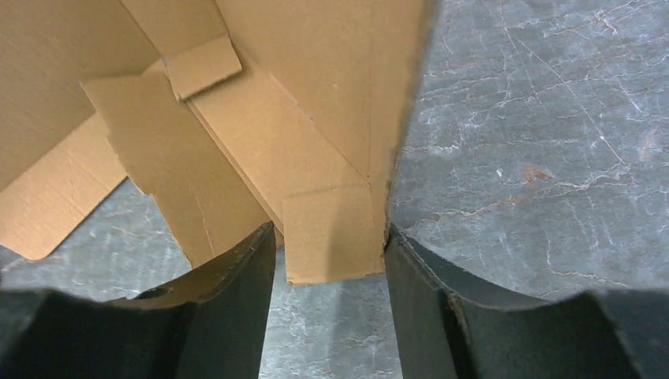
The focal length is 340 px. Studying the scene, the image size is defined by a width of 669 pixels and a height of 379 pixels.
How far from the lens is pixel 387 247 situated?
143 millimetres

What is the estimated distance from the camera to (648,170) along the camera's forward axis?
214mm

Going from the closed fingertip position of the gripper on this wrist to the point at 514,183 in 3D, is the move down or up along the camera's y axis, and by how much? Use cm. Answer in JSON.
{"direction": "up", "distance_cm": 2.1}

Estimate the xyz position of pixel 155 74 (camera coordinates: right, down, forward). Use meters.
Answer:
(-0.124, -0.081, 0.236)

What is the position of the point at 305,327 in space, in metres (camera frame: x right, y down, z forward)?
(-0.016, 0.082, 0.204)

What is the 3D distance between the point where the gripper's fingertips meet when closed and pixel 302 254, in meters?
0.02

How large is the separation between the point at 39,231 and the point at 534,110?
0.36m

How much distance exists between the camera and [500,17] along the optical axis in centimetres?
26.3

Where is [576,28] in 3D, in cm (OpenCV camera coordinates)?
(18.3, -12.2, 25.4)

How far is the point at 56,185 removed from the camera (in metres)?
0.24

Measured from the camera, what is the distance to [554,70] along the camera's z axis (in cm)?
24.4

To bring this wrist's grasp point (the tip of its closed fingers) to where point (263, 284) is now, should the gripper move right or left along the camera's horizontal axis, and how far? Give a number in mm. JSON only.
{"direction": "left", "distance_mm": 24}

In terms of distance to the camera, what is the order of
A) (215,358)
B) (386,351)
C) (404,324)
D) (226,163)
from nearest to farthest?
(215,358) < (404,324) < (386,351) < (226,163)

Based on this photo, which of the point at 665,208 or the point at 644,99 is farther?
the point at 644,99

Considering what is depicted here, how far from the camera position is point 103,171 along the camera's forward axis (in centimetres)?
24.4

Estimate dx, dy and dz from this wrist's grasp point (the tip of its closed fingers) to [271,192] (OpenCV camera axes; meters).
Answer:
(-0.036, -0.016, 0.059)

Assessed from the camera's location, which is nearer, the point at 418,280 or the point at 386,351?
the point at 418,280

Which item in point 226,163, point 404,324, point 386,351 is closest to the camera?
point 404,324

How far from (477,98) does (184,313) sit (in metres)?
0.24

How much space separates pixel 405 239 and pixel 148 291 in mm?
80

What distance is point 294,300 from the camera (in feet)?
0.69

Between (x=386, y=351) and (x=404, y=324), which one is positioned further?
(x=386, y=351)

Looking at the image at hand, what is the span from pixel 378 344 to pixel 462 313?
0.15m

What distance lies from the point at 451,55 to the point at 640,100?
12.9 cm

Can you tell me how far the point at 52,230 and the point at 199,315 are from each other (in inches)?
9.63

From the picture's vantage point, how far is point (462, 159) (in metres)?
0.23

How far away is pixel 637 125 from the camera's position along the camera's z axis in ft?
0.74
